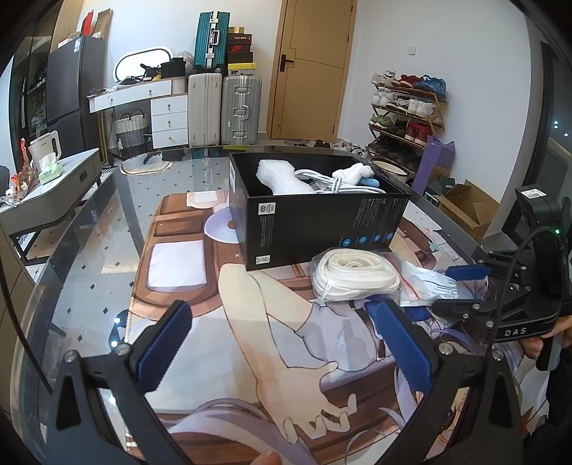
Query: Which has the larger depth value, the point at (308, 163) or the point at (368, 106)?
Result: point at (368, 106)
Query: Which is closer: the point at (316, 167), the point at (359, 123)?
Result: point at (316, 167)
Query: If you stretched a string from the point at (308, 163) straight to the point at (159, 346), how long would it be (centimetres)? Number only.
Result: 26.4
Query: What is the Euclidean distance between the point at (316, 167) and the point at (240, 410) (centimetres)? Number only.
Result: 27.9
